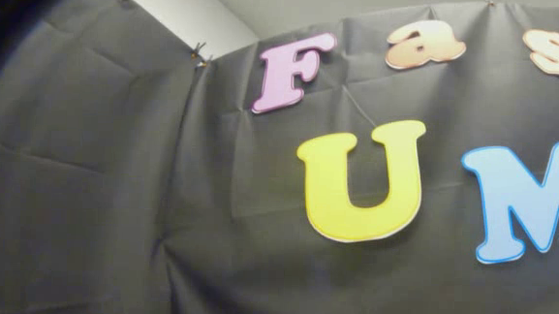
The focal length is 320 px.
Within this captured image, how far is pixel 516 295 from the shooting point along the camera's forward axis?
470 mm

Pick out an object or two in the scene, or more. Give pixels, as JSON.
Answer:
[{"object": "white wall strip", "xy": [175, 4]}]

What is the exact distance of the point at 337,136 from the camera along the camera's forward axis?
0.880m

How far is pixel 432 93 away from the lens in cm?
81.8

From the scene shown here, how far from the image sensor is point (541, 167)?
556mm

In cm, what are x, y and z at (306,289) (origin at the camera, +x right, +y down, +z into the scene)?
(5.4, 37.8, 72.8)

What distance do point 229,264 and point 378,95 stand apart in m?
0.714

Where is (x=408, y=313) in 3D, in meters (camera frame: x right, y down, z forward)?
(0.284, 0.415, 0.588)

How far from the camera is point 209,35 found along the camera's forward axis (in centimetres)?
232.2

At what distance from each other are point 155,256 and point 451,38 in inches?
50.50

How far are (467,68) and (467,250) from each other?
0.642 m

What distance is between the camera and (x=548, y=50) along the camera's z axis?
71.2 cm

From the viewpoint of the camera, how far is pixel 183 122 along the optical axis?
4.239 ft

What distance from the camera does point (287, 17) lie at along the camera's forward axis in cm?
281.2

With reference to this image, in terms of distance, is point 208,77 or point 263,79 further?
point 208,77

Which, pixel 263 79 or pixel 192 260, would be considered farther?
pixel 263 79

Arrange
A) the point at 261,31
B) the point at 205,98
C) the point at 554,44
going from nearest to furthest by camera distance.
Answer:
the point at 554,44 → the point at 205,98 → the point at 261,31

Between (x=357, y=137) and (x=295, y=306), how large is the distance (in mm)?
550
